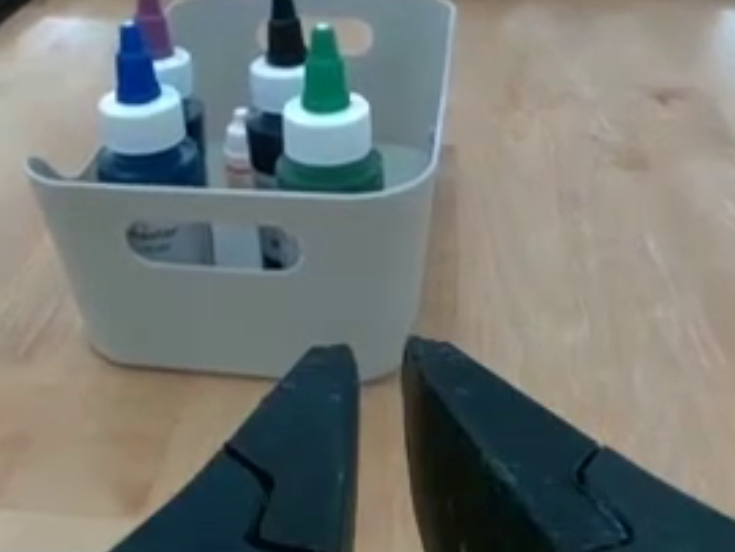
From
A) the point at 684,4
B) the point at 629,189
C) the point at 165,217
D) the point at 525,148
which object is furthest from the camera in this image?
the point at 684,4

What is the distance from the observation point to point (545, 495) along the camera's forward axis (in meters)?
0.070

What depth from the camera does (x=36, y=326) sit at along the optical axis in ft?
1.136

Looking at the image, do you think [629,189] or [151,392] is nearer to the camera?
[151,392]

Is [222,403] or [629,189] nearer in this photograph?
[222,403]

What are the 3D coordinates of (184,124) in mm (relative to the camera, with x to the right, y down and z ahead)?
(-62, -51, 292)

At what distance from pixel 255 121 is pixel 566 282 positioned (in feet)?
0.463

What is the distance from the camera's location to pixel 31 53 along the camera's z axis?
604 mm

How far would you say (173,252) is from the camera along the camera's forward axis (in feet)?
0.956

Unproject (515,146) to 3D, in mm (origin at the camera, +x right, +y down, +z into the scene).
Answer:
(75, -67, 462)

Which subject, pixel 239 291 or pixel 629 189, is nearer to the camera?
pixel 239 291

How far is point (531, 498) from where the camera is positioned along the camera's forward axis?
69 millimetres

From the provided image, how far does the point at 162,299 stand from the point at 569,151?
0.247 metres

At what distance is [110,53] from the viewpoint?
599 millimetres

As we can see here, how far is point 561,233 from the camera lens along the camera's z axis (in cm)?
39.4

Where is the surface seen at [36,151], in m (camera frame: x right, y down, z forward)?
(-0.184, -0.069, 0.475)

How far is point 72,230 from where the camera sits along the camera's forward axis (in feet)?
0.911

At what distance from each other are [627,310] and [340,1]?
0.192m

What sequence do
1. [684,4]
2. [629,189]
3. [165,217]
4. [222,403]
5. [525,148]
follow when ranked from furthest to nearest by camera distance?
[684,4] > [525,148] > [629,189] > [222,403] > [165,217]

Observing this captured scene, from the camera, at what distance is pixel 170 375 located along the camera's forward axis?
0.320 meters

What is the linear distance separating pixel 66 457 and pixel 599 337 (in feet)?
0.632

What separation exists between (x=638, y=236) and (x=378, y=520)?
18.9 centimetres

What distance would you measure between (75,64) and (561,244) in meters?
0.367
